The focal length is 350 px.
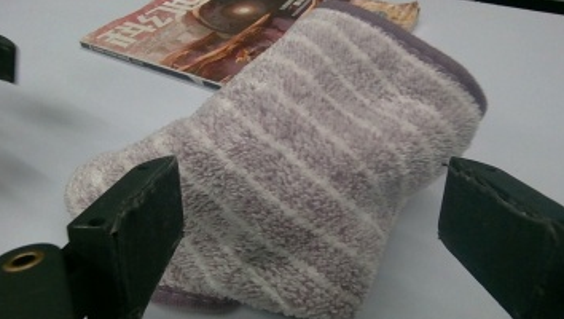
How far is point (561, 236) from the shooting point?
63 mm

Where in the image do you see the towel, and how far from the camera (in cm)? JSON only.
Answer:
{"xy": [305, 165], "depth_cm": 12.6}

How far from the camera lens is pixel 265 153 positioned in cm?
12.7

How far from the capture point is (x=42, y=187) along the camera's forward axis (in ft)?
0.64

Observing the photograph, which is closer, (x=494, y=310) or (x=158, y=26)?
(x=494, y=310)

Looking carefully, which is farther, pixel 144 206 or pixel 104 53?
pixel 104 53

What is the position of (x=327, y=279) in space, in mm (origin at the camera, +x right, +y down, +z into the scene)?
(16, 43, 123)

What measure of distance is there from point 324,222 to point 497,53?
0.846 ft

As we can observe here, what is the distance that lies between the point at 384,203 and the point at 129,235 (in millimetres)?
94

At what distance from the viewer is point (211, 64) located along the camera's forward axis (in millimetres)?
273

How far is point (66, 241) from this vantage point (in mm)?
167

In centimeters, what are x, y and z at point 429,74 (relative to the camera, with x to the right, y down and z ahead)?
(5.7, -3.3, 13.5)

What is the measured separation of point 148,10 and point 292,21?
0.15 meters

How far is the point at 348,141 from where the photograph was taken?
129 mm

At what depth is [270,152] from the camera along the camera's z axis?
12.7 centimetres

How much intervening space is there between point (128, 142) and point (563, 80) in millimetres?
314

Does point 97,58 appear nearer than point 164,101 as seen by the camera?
No

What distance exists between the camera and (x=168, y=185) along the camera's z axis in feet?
0.29
